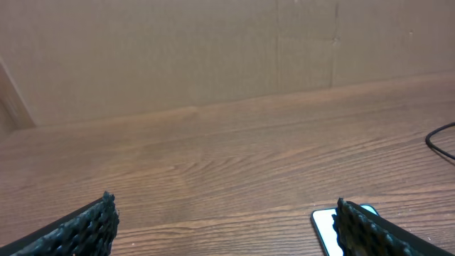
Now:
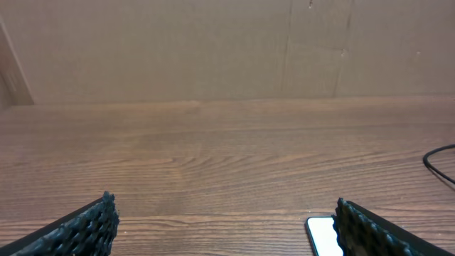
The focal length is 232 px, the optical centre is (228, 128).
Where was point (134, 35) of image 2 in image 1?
[125, 48]
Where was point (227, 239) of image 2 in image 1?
[234, 240]
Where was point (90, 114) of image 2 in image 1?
[91, 130]
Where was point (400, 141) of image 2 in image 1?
[401, 125]
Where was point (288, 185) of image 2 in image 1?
[291, 180]
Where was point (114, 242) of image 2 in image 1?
[122, 254]
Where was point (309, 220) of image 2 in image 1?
[314, 213]
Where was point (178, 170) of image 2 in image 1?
[181, 177]
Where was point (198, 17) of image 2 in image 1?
[186, 23]
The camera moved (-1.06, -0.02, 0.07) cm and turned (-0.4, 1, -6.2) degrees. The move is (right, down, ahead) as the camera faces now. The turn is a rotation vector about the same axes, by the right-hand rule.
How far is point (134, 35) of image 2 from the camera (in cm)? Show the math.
In image 1: (125, 48)
Lens distortion: small
With the camera's turn undone = (125, 48) rotated by (0.4, -1, 6.2) degrees = (129, 35)
Parallax in x = 129 - 134 = -5 px, too small to triangulate
Depth: about 54.9 cm
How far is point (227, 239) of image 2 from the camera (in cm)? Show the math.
In image 1: (234, 240)
Lens distortion: small
With the camera's turn undone = (234, 240) rotated by (0.4, -1, 6.2) degrees = (218, 238)
Parallax in x = 218 - 227 = -9 px, too small to triangulate
Depth: about 27.0 cm
